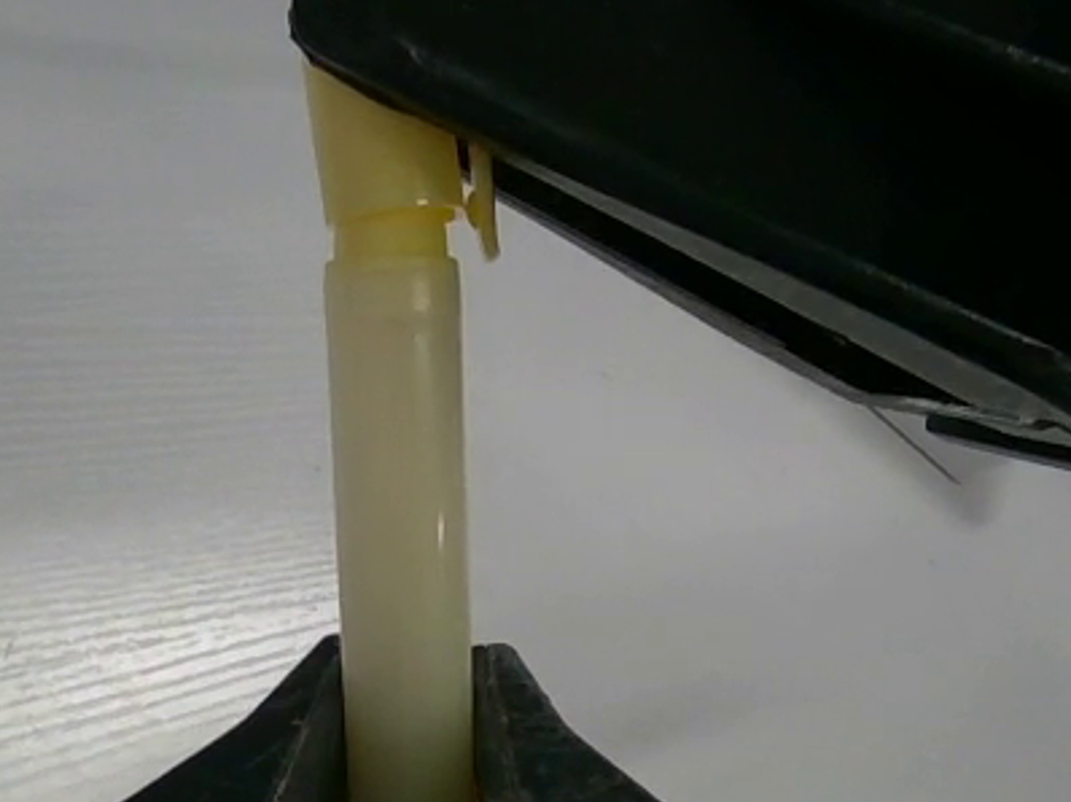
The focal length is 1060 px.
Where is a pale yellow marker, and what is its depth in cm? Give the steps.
Location: (388, 168)
Endpoints: (338, 529), (464, 522)
Span in pixels = √((464 − 338)² + (529 − 522)²) = 126 px
True span ≈ 1.3 cm
Distance from the camera = focal length × true span / span in pixels = 1060 × 1.3 / 126 = 10.9 cm
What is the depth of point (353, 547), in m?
0.110
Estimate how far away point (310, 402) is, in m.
0.341
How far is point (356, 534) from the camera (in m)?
0.110
